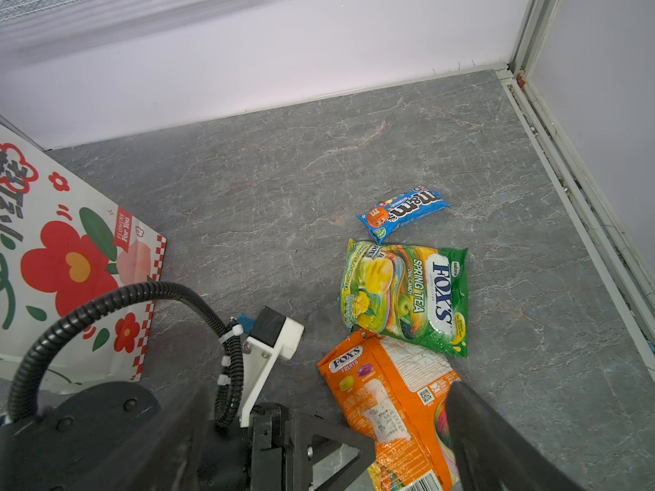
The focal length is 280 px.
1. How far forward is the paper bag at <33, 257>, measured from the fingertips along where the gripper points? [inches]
6.9
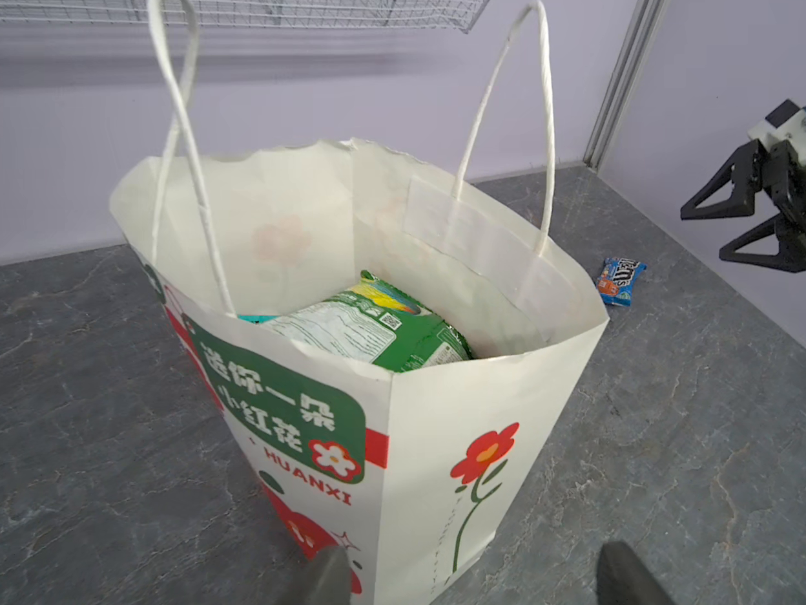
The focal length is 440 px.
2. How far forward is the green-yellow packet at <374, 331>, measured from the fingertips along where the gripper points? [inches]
6.9
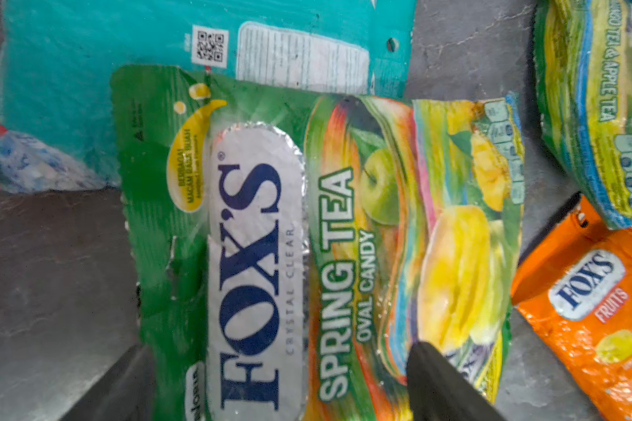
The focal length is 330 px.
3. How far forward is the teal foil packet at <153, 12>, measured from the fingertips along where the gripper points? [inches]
2.3
